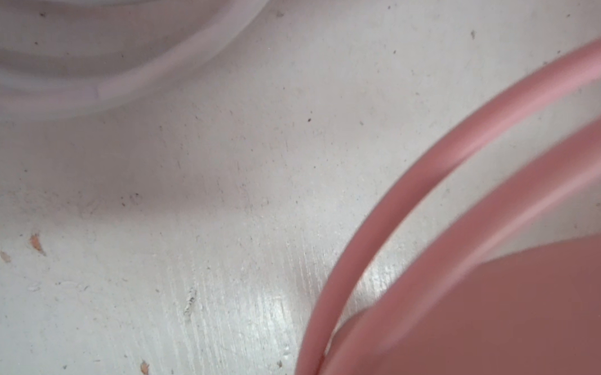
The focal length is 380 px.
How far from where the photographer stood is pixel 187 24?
0.430 ft

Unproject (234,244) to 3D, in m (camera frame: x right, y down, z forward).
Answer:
(-0.026, 0.022, 0.149)

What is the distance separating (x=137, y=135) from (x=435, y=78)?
0.363 feet

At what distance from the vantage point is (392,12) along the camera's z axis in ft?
0.45

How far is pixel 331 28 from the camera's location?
13.7 cm

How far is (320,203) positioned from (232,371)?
0.08 metres

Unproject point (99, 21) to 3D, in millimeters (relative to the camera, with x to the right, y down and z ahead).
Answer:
(-65, -50, 128)

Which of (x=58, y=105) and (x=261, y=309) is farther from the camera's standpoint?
(x=261, y=309)

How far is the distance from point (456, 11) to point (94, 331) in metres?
0.18

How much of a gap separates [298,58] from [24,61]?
0.09 m

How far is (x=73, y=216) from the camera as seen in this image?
0.457ft

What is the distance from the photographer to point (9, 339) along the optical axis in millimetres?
146

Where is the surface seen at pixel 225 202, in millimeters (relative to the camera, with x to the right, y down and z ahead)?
(-29, 6, 145)

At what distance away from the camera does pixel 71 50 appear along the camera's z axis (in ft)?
0.42

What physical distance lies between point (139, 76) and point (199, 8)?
2.9 centimetres

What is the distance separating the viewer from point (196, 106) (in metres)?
0.14

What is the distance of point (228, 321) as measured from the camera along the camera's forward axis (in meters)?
0.15

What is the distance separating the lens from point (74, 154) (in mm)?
135
